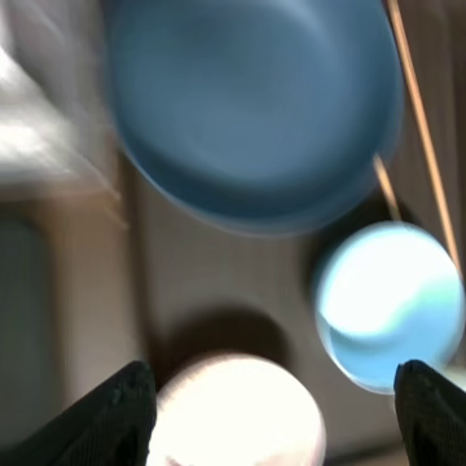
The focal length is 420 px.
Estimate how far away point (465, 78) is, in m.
0.365
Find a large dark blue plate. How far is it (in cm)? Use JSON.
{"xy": [256, 97], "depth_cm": 31.8}
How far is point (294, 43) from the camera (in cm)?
31.8
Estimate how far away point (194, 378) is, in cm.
27.6
